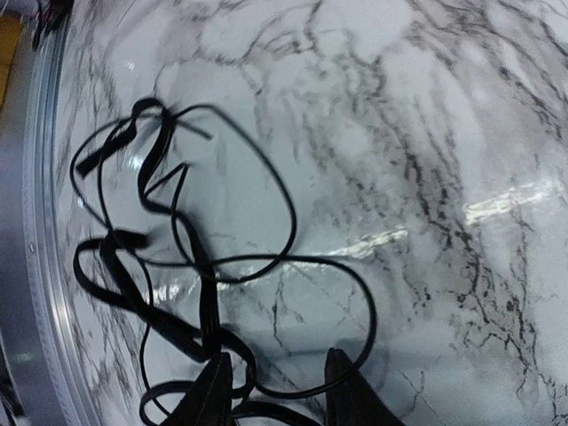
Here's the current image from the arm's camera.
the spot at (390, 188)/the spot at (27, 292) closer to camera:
spot at (390, 188)
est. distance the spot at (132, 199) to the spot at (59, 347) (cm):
19.8
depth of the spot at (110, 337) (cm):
16.6
